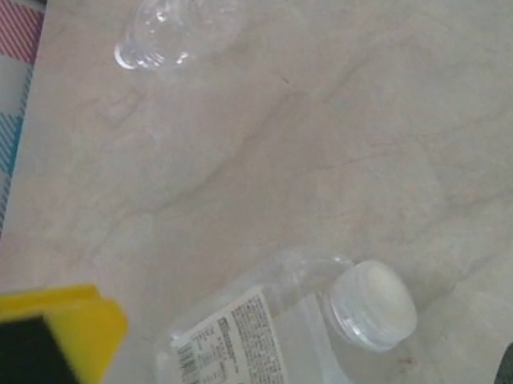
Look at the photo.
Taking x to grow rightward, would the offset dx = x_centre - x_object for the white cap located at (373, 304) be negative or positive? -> Negative.
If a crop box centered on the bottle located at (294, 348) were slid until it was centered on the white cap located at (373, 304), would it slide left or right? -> Right.
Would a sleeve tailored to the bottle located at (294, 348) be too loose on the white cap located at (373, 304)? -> Yes.
